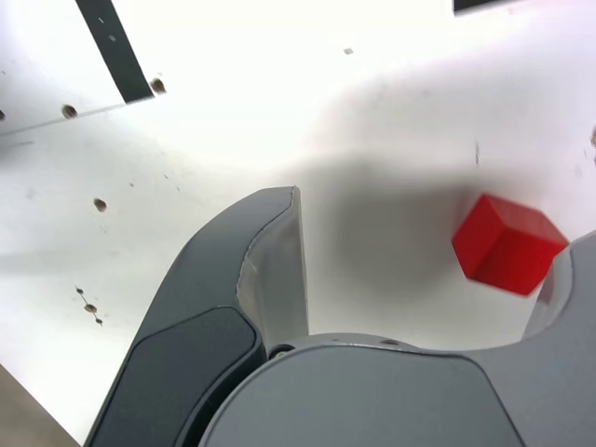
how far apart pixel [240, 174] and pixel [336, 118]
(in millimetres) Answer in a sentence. It comes to 71 mm.
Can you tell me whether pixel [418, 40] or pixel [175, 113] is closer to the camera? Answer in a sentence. Pixel [418, 40] is nearer the lens.
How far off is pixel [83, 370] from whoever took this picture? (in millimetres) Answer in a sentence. Its depth is about 382 mm.
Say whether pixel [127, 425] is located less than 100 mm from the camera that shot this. yes
